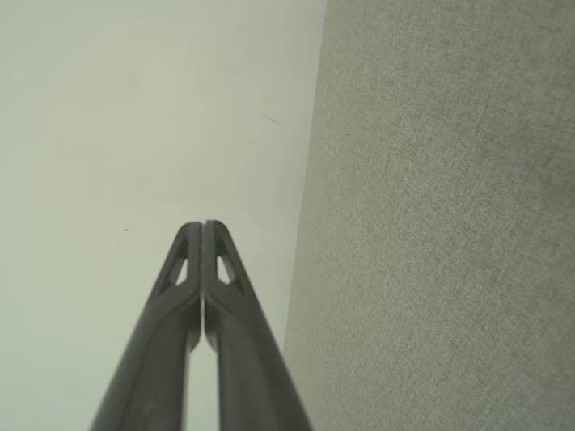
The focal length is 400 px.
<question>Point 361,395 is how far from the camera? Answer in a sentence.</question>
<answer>The depth is 29.5 centimeters.</answer>
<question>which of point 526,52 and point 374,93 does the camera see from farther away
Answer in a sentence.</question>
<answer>Point 374,93 is the more distant one.</answer>
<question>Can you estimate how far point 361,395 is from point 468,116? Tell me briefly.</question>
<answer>Around 20.5 centimeters, point to point.</answer>
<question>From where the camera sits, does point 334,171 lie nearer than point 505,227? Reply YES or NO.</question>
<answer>NO.</answer>
